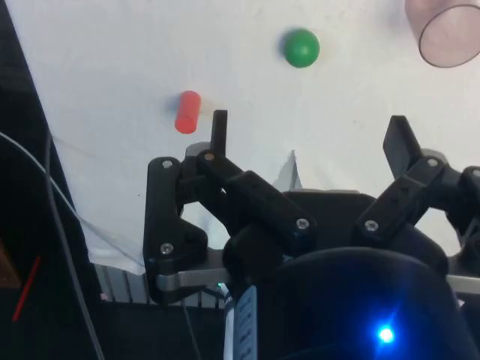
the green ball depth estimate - 0.537 metres
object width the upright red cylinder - 0.031 metres
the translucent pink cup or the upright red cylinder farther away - the upright red cylinder
